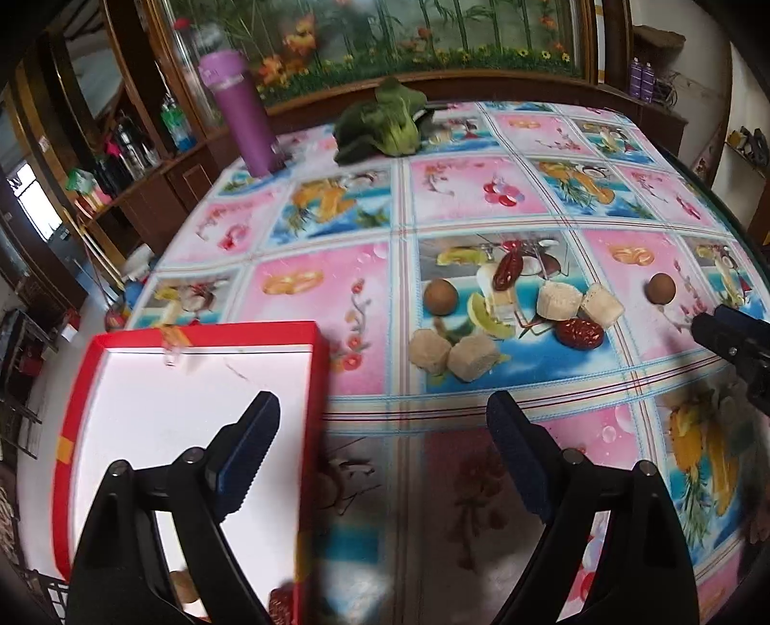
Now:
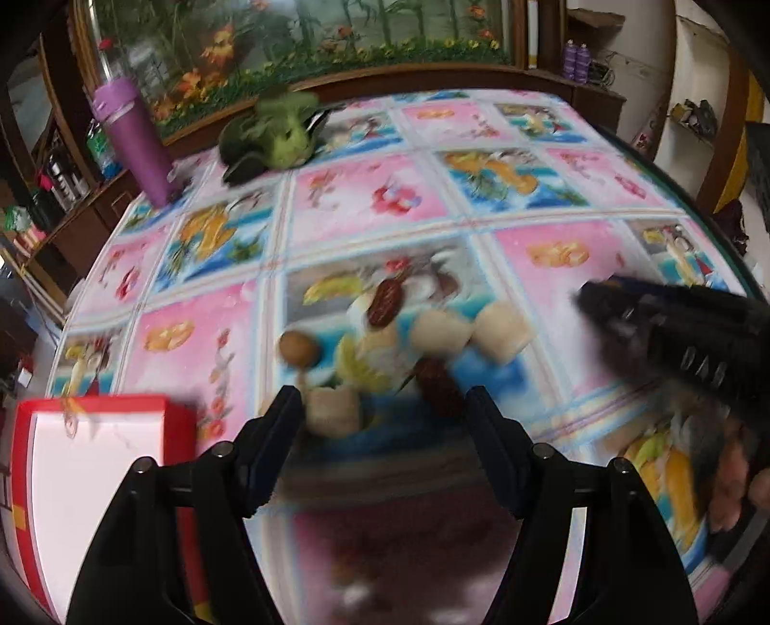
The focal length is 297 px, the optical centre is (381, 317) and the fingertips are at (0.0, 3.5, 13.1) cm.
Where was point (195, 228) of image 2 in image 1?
[309, 195]
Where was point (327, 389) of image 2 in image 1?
[467, 330]
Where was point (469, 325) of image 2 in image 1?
[582, 296]
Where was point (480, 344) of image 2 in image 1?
[586, 311]
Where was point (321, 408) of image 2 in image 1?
[470, 347]
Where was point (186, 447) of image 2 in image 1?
[322, 375]
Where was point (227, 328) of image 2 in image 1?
[362, 279]
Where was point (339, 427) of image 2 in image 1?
[485, 362]
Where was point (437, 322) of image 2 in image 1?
[564, 291]
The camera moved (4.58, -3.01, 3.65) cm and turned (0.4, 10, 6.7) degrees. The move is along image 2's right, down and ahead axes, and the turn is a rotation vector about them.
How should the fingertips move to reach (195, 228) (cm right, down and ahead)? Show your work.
In image 1: (309, 195)
Lens distortion: too large to triangulate
Depth ≈ 25.9 cm
Right of the camera ≈ -19.8 cm
Down from the camera ≈ -9.5 cm
Offset = (right, down, depth) − fingertips = (-19.8, -9.5, 25.9) − (0.0, 3.5, 13.1) = (-19.8, -13.0, 12.8) cm
Between the fingers? no
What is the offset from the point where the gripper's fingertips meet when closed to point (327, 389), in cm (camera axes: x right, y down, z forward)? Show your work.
In image 1: (467, 330)
Lens distortion: small
Corrected for the turn = (467, 330) rotated by (-0.4, -10, -6.7) degrees = (414, 325)
Shift in x = 414 − 327 = 87 px
Pixels from centre = 414 − 381 = 33 px
Depth = (focal length × move right − pixels from centre × move ahead) / shift = (297 × 4.58 − 33 × 3.65) / 87 = (1360.26 − 120.45) / 87 = 1239.81 / 87 = 14.3 cm
Right of the camera ≈ -2.7 cm
Down from the camera ≈ 3.6 cm
Offset = (right, down, depth) − fingertips = (-2.7, 3.6, 14.3) − (0.0, 3.5, 13.1) = (-2.7, 0.1, 1.2) cm
Between the fingers? maybe
